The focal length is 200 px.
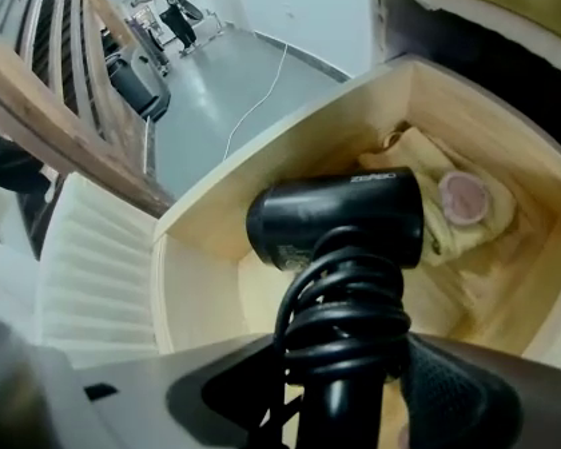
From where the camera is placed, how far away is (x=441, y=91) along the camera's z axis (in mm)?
127

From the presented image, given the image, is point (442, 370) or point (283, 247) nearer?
point (442, 370)

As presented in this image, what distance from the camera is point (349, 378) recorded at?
78 millimetres

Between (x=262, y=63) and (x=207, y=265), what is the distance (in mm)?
1670

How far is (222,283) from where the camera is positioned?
198 millimetres

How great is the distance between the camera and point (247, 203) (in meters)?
0.17

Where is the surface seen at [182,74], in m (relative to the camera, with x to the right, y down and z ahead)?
(-1.091, -1.525, 1.830)

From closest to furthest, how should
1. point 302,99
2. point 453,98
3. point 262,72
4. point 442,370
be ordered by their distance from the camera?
1. point 442,370
2. point 453,98
3. point 302,99
4. point 262,72

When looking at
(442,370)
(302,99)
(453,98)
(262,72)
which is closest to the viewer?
(442,370)

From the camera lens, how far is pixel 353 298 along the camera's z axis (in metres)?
0.09

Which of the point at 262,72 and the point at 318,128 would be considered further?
the point at 262,72

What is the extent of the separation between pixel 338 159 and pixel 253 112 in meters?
1.11

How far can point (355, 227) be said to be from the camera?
11.1 centimetres

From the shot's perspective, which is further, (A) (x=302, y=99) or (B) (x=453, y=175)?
(A) (x=302, y=99)

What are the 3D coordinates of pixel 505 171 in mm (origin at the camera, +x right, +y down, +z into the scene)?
(202, -54, 110)

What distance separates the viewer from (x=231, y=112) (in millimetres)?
1192

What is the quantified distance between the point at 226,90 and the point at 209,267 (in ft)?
5.08

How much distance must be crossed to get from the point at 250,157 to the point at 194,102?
1.70 metres

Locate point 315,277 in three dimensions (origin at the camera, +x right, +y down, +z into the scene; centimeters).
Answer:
(1.8, 2.8, 10.2)

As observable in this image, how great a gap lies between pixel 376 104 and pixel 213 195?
0.16 m

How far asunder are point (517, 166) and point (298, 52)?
4.978 ft

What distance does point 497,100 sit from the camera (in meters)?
0.09

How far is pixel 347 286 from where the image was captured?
93mm
